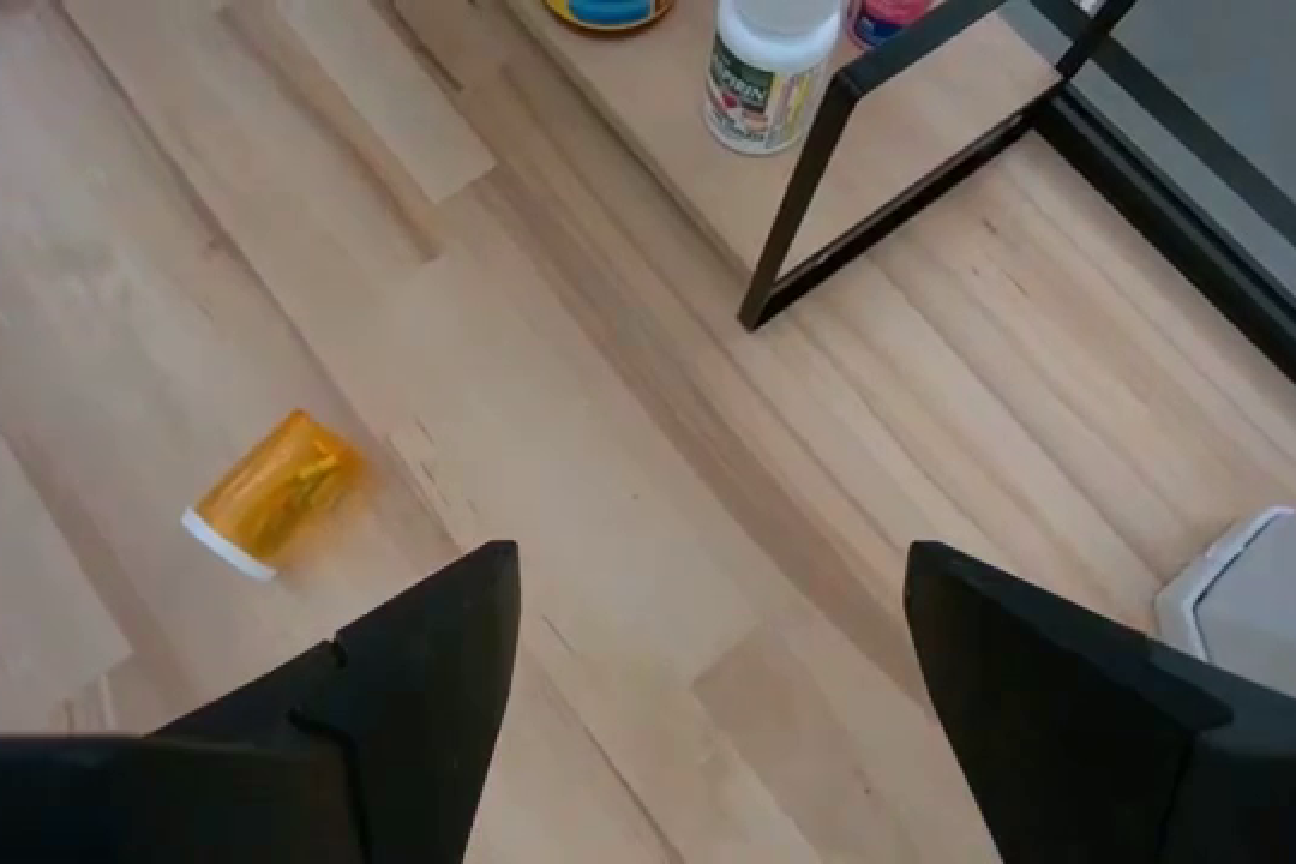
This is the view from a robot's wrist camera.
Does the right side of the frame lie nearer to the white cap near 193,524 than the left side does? no
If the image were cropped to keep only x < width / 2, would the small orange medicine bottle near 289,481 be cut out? no
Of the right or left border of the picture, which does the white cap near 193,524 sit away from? right
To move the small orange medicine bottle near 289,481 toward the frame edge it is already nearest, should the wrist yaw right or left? right
